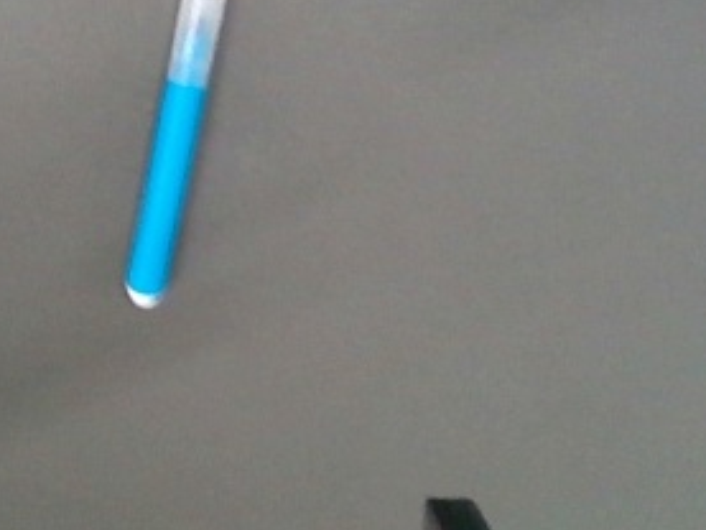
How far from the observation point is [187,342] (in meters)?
0.426

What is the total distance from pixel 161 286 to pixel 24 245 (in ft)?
0.192

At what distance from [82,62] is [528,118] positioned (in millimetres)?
178

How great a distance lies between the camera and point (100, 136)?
1.216ft

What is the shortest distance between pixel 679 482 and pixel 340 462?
17.1cm

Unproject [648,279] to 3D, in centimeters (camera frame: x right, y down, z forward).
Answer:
(12.6, 0.5, 45.9)

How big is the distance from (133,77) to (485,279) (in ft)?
0.577

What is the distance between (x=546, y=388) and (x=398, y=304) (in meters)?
0.088

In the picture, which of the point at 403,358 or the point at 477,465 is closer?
the point at 403,358

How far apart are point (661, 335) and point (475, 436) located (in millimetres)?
95

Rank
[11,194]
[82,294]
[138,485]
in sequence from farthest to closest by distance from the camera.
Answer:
[138,485], [82,294], [11,194]

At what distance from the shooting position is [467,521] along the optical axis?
14.7 cm

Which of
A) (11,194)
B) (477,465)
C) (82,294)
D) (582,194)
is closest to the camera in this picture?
(11,194)

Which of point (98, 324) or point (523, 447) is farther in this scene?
point (523, 447)

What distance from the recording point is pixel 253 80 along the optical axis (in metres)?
0.374

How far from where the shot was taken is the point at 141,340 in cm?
42.1

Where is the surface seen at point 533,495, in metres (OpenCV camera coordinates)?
(0.085, 0.111, 0.510)

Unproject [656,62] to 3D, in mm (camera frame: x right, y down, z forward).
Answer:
(117, -80, 407)

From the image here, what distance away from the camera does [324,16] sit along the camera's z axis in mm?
368

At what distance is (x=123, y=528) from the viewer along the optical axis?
0.470 metres

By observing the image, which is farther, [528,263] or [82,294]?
[528,263]

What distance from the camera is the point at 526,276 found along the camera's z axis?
0.445 m

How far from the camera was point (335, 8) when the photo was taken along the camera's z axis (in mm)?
367
